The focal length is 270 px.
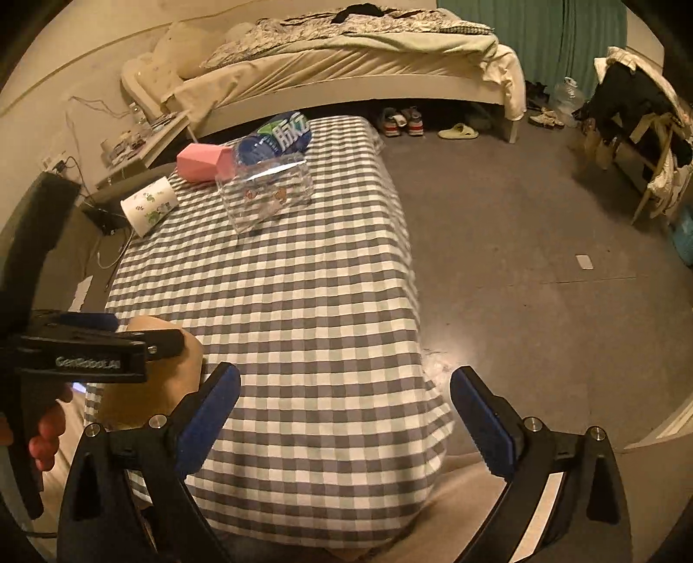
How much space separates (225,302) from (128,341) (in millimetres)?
134

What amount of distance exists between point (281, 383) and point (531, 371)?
734mm

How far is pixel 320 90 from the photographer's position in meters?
1.02

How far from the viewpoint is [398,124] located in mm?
1217

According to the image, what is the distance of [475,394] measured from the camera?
0.09 m

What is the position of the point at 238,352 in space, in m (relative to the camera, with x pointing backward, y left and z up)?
(-0.210, 0.091, -0.052)

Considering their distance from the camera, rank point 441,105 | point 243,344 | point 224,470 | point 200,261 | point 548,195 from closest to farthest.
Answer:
point 224,470 < point 243,344 < point 200,261 < point 548,195 < point 441,105

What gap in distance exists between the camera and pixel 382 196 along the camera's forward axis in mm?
285

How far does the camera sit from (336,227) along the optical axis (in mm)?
265

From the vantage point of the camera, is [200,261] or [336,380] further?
[200,261]

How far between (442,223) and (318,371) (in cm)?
87.9

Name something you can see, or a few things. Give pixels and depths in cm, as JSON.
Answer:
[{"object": "cup", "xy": [152, 386], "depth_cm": 14.4}]

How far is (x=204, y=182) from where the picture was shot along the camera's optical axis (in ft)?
1.20

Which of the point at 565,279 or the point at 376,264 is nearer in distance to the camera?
the point at 376,264

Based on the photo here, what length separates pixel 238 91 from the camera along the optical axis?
3.274 feet

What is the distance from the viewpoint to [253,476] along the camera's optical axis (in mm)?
154

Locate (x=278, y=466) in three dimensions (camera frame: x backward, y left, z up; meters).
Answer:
(-0.158, 0.049, -0.126)

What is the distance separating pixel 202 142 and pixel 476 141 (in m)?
1.64
